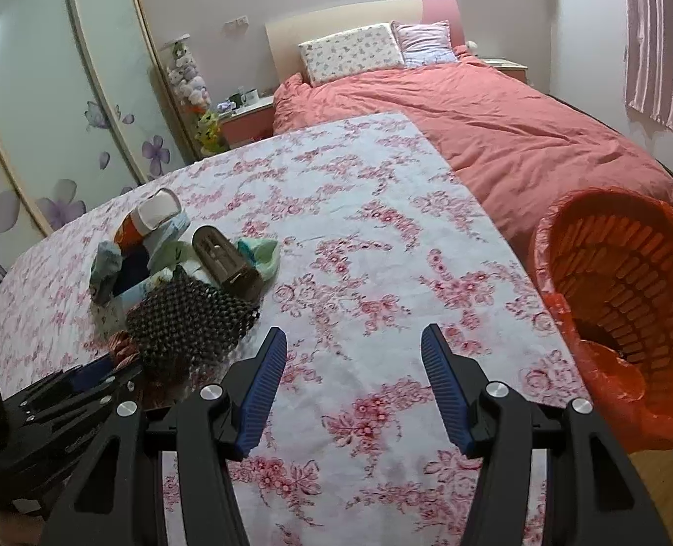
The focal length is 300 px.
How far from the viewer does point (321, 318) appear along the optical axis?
201mm

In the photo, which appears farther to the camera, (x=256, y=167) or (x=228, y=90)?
(x=228, y=90)

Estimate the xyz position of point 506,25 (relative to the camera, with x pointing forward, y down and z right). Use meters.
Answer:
(1.659, -2.149, 1.452)

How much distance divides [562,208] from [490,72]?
1854 mm

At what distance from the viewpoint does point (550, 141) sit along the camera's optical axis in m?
0.779

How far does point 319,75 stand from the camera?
5.584 ft

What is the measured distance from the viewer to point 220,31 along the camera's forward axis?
5.220ft

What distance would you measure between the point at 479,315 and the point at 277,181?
0.272 m

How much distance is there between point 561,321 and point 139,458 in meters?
0.221

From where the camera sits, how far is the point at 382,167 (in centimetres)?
32.0

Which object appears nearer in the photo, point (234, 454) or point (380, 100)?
point (234, 454)

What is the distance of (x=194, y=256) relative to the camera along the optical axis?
0.261m

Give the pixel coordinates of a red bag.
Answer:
[616, 378]

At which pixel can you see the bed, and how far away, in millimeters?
[504, 133], 872 millimeters

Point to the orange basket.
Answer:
[651,291]

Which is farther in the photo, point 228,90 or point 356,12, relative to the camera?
point 228,90

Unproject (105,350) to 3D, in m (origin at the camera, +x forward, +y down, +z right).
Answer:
(0.219, 0.076, -0.220)

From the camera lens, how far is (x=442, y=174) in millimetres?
289

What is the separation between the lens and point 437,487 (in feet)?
0.380

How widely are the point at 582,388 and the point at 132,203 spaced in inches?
24.71
